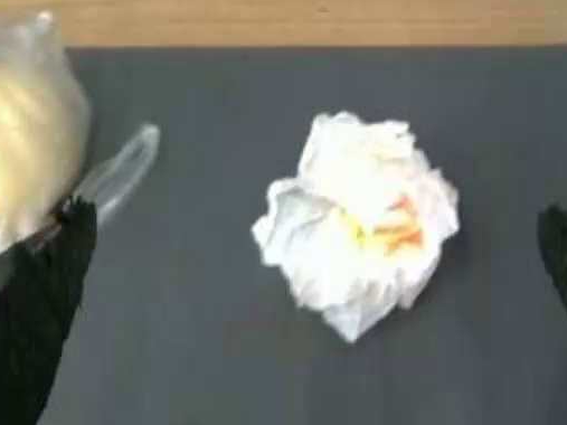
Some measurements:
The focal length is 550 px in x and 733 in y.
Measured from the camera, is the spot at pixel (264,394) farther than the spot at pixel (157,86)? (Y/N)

N

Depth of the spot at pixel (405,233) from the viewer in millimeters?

229

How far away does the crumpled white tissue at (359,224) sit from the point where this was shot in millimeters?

230

